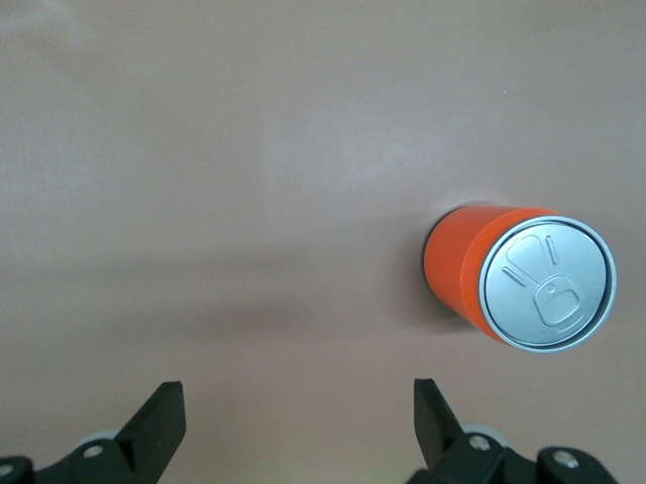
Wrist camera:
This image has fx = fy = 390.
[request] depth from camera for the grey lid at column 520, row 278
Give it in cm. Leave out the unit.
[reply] 46.1
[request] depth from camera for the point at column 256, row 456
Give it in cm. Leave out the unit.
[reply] 69.0
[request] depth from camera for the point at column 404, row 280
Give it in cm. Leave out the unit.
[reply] 65.9
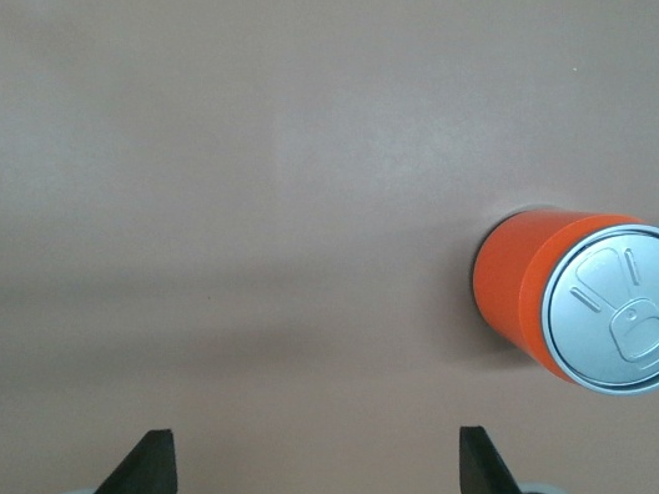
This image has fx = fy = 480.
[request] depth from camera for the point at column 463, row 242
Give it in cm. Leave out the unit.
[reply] 63.8
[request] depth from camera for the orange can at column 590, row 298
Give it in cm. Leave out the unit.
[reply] 44.7
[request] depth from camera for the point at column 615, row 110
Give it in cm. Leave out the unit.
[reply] 61.6
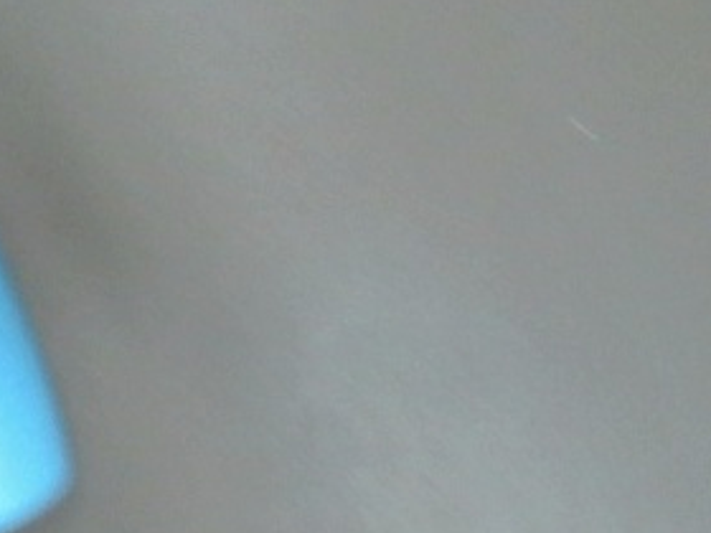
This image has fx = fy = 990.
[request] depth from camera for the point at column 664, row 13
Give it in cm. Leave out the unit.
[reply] 40.0
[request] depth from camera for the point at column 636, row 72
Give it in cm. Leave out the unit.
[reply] 39.9
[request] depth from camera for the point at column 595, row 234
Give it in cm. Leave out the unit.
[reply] 40.0
